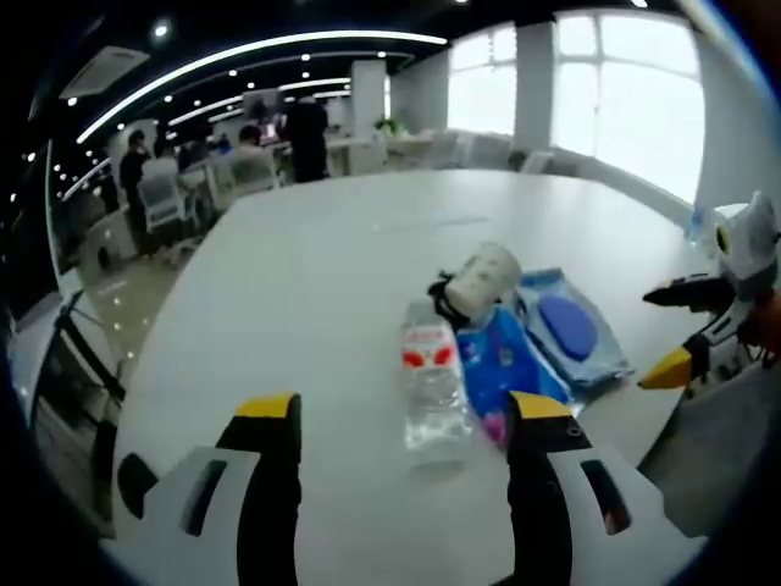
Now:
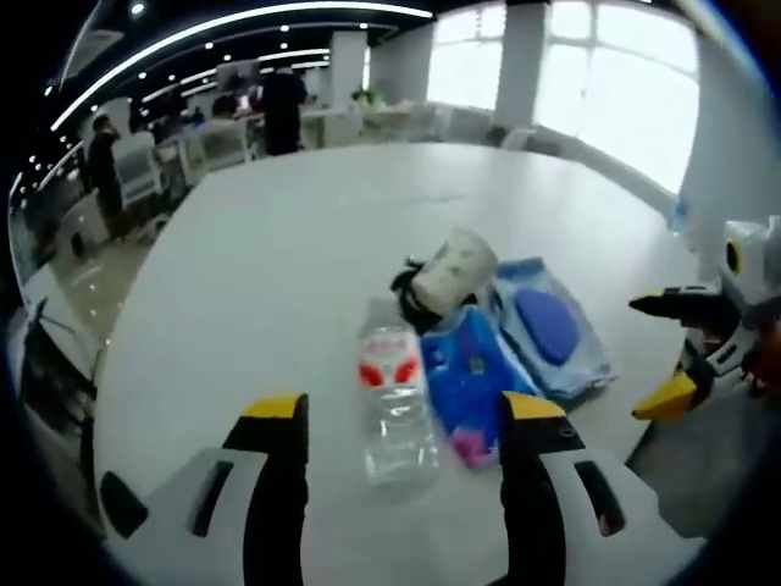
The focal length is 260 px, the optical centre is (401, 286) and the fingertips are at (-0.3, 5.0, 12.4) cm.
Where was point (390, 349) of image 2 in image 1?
[430, 338]
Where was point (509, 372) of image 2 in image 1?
[534, 365]
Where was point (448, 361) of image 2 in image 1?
[480, 354]
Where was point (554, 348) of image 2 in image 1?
[575, 346]
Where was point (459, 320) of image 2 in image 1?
[488, 319]
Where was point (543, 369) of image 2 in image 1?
[566, 363]
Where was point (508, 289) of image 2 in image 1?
[531, 297]
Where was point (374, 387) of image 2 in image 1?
[416, 368]
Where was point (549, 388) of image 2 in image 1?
[572, 379]
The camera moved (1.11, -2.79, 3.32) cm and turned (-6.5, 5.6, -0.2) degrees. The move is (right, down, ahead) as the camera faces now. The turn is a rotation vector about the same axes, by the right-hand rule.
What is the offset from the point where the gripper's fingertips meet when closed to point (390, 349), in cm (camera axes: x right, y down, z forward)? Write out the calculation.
Same point in image 1: (430, 338)
Lens distortion: small
Corrected for the turn = (430, 338) rotated by (6.5, -5.6, 0.2) degrees = (404, 308)
Disparity in y = 308 − 349 = -41 px
Pixels from centre = 308 − 286 = 22 px
Depth = (focal length × move down − pixels from centre × move ahead) / disparity = (260 × (-2.79) − 22 × 3.32) / (-41) = (-725.4 − 73.04) / (-41) = -798.44 / (-41) = 19.5 cm
Right of the camera ≈ -0.9 cm
Down from the camera ≈ 4.9 cm
Offset = (right, down, depth) − fingertips = (-0.9, 4.9, 19.5) − (-0.3, 5.0, 12.4) = (-0.6, -0.1, 7.1) cm
Would the fingertips close on that exact spot? no
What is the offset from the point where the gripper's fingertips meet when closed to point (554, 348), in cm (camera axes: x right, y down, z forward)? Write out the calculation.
Same point in image 1: (575, 346)
Lens distortion: significant, but it mostly cancels in the depth
Corrected for the turn = (575, 346) rotated by (6.5, -5.6, 0.2) degrees = (537, 314)
Disparity in y = 314 − 348 = -34 px
Pixels from centre = 314 − 286 = 28 px
Depth = (focal length × move down − pixels from centre × move ahead) / disparity = (260 × (-2.79) − 28 × 3.32) / (-34) = (-725.4 − 92.96) / (-34) = -818.36 / (-34) = 24.1 cm
Right of the camera ≈ 16.6 cm
Down from the camera ≈ 6.8 cm
Offset = (right, down, depth) − fingertips = (16.6, 6.8, 24.1) − (-0.3, 5.0, 12.4) = (16.9, 1.8, 11.7) cm
Would the fingertips close on that exact spot? no
